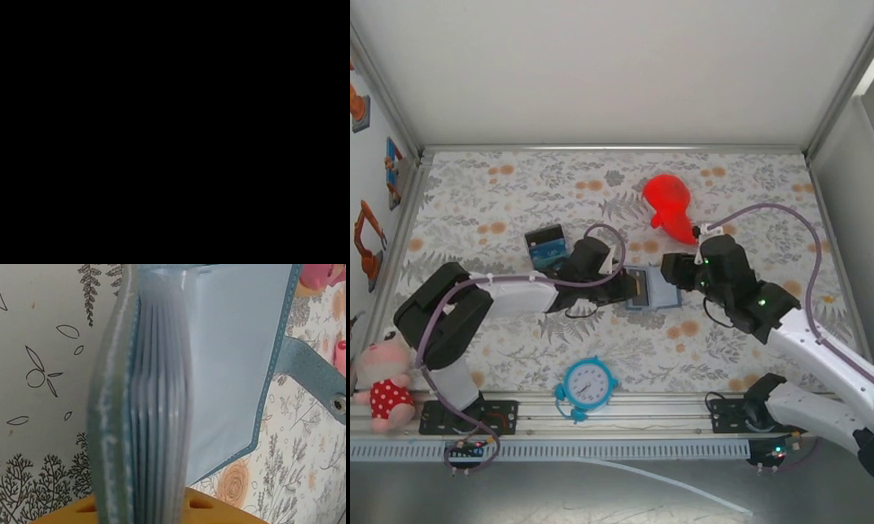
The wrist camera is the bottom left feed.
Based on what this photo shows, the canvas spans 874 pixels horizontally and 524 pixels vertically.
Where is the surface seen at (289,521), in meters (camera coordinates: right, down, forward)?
(0.099, 0.109, 0.319)

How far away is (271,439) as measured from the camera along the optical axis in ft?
0.894

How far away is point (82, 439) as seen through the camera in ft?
0.438

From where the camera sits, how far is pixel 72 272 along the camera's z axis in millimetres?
122

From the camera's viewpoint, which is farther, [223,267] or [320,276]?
[320,276]

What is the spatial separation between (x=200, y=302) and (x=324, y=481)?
340mm

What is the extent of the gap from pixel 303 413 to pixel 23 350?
26.7 cm

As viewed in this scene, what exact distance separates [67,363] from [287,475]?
0.237 m

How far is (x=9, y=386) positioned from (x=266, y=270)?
9.7 centimetres

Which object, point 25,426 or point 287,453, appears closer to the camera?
point 25,426

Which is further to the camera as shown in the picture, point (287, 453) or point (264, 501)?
point (287, 453)

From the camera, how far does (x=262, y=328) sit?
141 millimetres

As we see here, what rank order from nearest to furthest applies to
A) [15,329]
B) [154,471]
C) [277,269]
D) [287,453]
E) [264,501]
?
[154,471], [15,329], [277,269], [264,501], [287,453]

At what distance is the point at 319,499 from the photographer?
383 millimetres

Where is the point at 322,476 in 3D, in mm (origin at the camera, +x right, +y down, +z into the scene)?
(153, 85, 384)

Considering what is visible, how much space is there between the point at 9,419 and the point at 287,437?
0.239 m

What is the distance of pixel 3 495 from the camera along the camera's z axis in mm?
111

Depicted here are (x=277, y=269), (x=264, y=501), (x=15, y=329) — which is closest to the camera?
(x=15, y=329)

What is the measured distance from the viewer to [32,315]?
0.366 ft

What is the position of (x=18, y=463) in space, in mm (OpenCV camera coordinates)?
(-51, 23, 114)

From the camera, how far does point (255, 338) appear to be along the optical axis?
0.141 meters

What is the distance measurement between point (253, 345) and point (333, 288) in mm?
261

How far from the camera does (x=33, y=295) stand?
0.365ft
